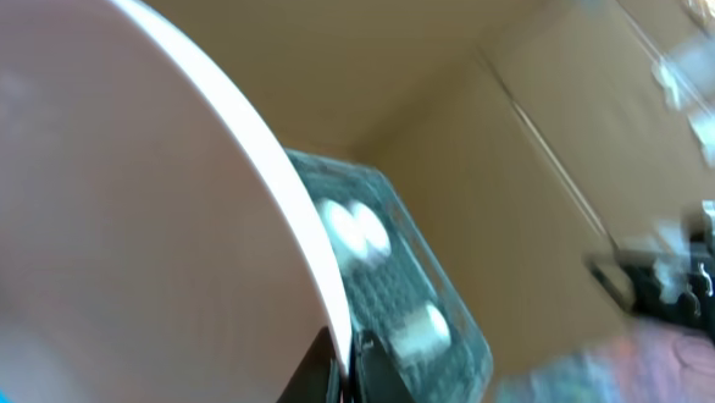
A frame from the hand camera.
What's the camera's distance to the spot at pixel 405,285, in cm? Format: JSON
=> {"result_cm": 84.6}
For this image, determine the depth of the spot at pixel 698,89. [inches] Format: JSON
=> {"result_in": 33.3}
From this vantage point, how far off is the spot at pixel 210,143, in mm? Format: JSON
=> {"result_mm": 89}
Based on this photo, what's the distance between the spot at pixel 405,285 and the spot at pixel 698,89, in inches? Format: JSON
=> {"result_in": 29.2}
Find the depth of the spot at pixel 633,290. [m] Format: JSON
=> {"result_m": 0.410}
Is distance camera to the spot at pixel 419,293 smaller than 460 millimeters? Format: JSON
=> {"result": false}
